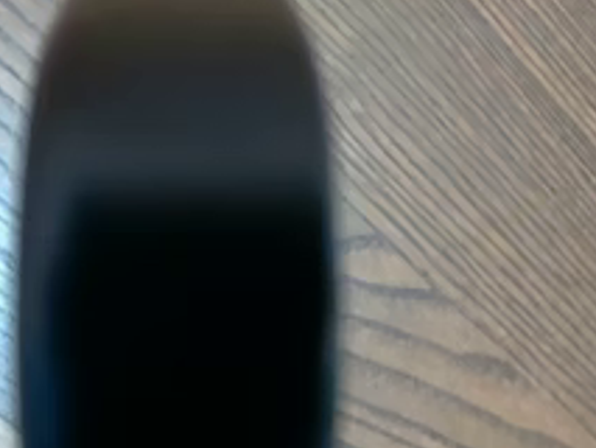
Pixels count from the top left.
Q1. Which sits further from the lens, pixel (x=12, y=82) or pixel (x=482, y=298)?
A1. pixel (x=482, y=298)

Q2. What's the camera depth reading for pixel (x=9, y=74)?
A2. ~25.2 centimeters

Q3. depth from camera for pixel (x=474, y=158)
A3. ~34.7 centimeters

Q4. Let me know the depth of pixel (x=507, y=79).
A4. ~35.4 centimeters

